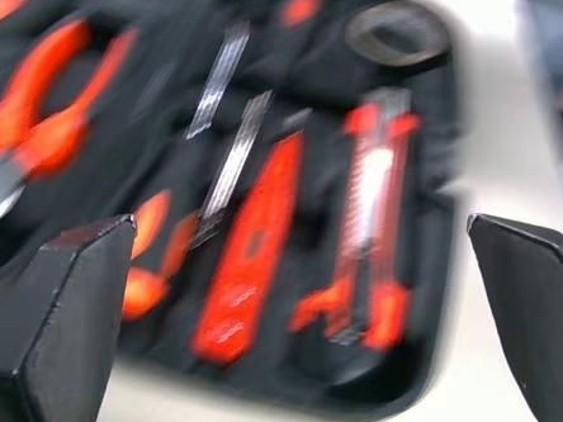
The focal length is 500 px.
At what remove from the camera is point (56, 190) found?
19.3 cm

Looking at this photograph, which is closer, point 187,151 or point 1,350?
point 1,350

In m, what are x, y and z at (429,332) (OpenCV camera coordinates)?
(0.053, 0.044, 0.183)

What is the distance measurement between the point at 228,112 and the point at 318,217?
67mm

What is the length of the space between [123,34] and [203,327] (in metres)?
0.159

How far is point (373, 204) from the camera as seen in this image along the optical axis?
216 mm

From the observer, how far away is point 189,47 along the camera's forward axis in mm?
259

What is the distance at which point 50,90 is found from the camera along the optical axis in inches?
9.03

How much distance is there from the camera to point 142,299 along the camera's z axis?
0.176 meters

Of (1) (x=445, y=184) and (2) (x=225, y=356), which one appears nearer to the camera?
(2) (x=225, y=356)

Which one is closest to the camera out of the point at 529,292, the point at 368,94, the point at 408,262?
the point at 529,292

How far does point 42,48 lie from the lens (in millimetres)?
232

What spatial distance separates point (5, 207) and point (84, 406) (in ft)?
0.472

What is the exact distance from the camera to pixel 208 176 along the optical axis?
217 millimetres

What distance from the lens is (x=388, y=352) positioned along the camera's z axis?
179 millimetres

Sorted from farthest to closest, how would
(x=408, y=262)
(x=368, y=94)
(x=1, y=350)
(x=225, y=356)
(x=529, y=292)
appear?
(x=368, y=94)
(x=408, y=262)
(x=225, y=356)
(x=529, y=292)
(x=1, y=350)

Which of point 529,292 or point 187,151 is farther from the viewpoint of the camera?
point 187,151

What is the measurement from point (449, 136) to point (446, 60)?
57mm

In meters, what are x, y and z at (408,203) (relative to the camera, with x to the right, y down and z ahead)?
(0.054, -0.003, 0.217)

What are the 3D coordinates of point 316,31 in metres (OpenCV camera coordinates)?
(0.019, -0.101, 0.278)

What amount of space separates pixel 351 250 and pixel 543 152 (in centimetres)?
14.4

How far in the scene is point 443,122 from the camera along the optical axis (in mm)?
245

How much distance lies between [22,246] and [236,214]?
0.274 ft
